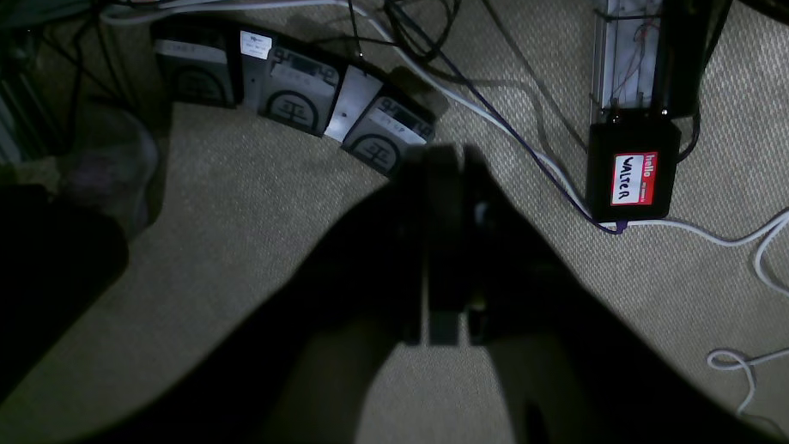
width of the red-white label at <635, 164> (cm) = 6
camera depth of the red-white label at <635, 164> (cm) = 60
